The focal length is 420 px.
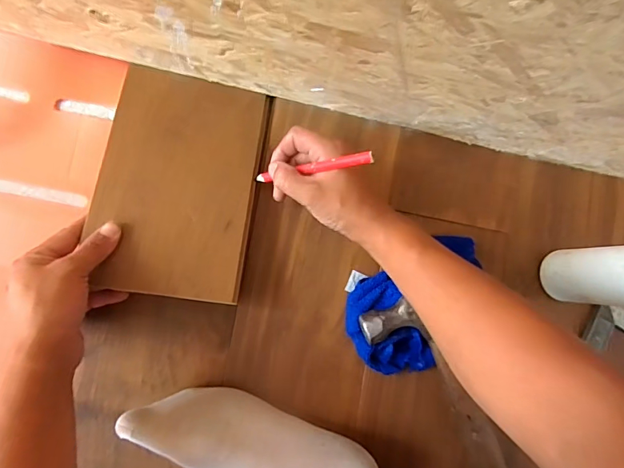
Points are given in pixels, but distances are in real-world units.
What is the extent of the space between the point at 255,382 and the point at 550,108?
1.327 feet

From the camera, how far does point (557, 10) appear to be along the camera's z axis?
27.3 centimetres

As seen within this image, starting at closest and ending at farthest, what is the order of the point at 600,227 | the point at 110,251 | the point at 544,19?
the point at 544,19
the point at 110,251
the point at 600,227

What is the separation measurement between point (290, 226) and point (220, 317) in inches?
4.94

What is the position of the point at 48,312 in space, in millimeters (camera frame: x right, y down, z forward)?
(-209, 63, 331)

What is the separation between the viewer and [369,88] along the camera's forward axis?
417 mm

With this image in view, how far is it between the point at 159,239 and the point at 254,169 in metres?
0.124

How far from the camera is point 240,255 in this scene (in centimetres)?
42.7

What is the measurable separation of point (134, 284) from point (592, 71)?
1.450 feet

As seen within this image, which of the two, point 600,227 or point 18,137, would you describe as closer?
point 18,137

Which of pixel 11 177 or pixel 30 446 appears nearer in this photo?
pixel 30 446

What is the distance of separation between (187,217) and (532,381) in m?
0.334

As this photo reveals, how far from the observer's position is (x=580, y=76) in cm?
34.0

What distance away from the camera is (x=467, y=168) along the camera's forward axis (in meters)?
0.519

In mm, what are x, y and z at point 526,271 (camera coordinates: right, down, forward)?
(263, 46, 510)

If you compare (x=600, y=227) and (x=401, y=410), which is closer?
(x=401, y=410)

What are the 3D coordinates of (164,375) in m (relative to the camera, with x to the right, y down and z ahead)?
(-0.154, 0.148, 0.435)

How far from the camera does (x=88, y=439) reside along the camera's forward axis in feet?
1.382

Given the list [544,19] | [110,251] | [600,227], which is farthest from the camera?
[600,227]

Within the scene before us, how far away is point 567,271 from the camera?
461mm

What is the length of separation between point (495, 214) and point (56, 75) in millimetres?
527

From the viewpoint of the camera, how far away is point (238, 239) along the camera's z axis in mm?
429

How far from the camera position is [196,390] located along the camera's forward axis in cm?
42.3
